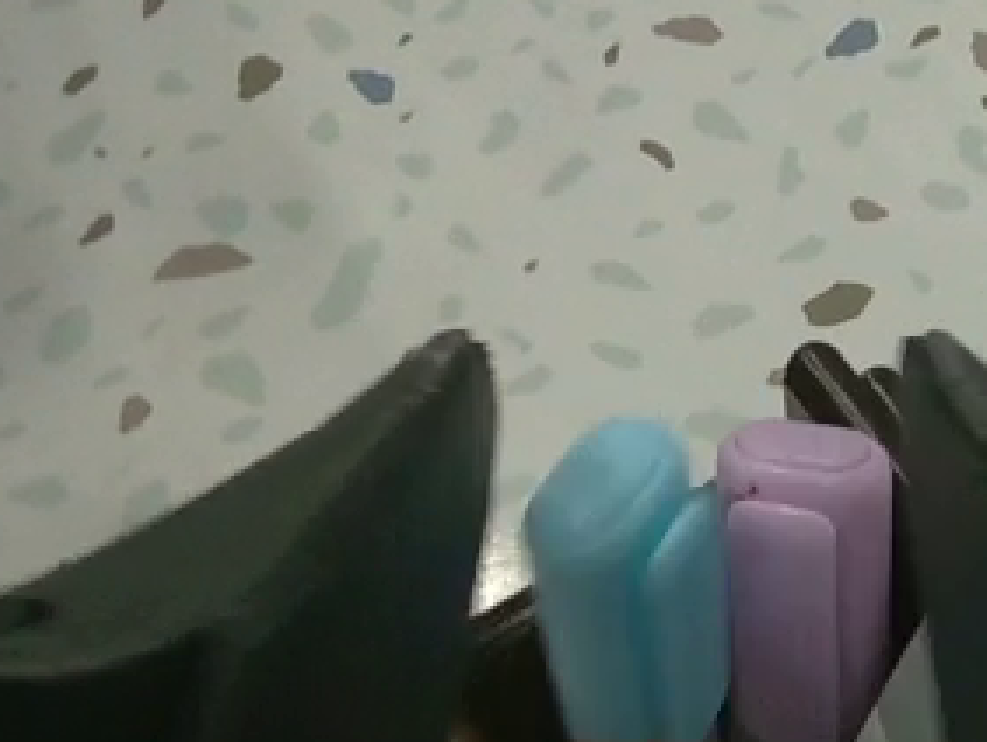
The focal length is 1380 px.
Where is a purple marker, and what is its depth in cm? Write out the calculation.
Location: (803, 491)
Endpoints: (733, 663), (883, 663)
Span in pixels = 883 - 733 = 150 px
Real span ≈ 2.0 cm
Depth = focal length * real span / span in pixels = 1380 * 2.0 / 150 = 18.4 cm
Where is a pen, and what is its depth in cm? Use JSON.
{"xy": [624, 544], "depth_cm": 15.5}
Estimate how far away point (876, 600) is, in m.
0.181
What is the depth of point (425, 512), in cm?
10.9
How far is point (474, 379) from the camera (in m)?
0.131
